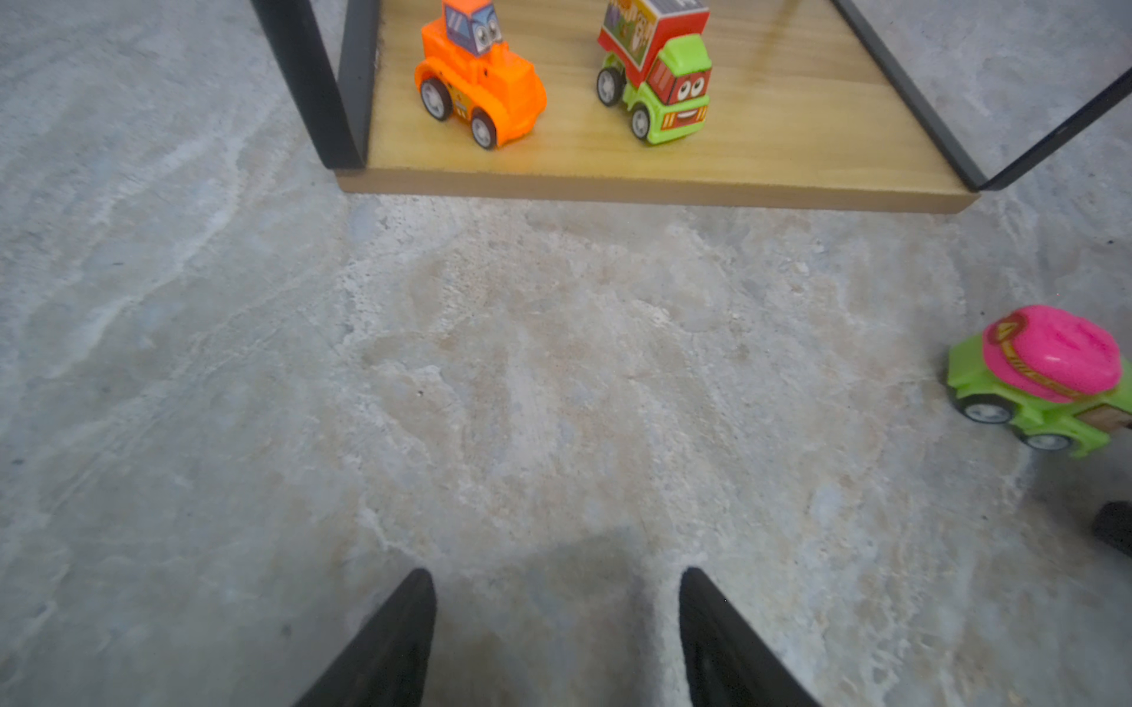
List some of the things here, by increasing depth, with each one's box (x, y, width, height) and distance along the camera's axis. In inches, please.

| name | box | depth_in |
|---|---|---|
| black plastic part | [252, 0, 127, 169] | 4.7 |
| orange toy car | [415, 0, 132, 150] | 5.4 |
| green red toy truck | [596, 0, 116, 144] | 5.9 |
| wooden shelf | [338, 0, 640, 213] | 7.7 |

